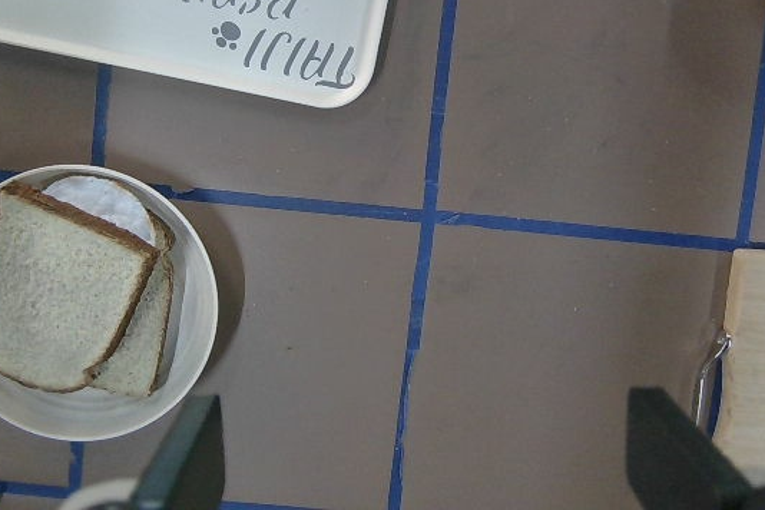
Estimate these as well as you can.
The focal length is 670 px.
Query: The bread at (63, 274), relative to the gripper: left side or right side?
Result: Pretty sure it's left.
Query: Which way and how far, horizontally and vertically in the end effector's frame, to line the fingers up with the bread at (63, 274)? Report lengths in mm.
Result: Move the gripper 220 millimeters left and 47 millimeters down.
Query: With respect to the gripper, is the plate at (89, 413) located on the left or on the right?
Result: That's left.
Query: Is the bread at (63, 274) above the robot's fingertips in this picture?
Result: Yes.
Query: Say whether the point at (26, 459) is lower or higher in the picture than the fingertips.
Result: In the picture, the point at (26, 459) appears lower than the fingertips.
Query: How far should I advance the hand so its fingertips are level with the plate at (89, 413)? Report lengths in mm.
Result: 316 millimeters along the approach axis.
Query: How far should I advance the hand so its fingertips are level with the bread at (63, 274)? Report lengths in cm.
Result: Roughly 28.4 centimeters ahead of the tips.
